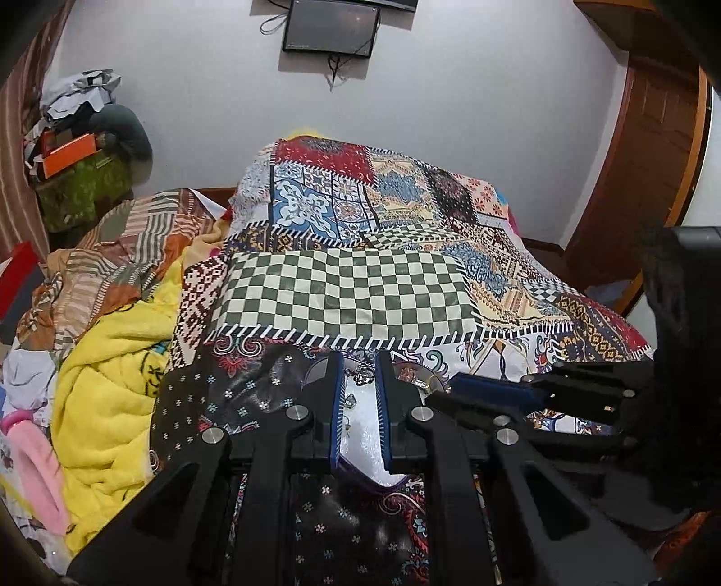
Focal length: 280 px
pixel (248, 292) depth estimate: 240 millimetres
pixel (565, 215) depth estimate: 1793 millimetres
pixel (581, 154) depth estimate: 1395 millimetres
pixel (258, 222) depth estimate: 432 millimetres
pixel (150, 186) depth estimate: 1146 millimetres
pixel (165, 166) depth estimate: 1101 millimetres
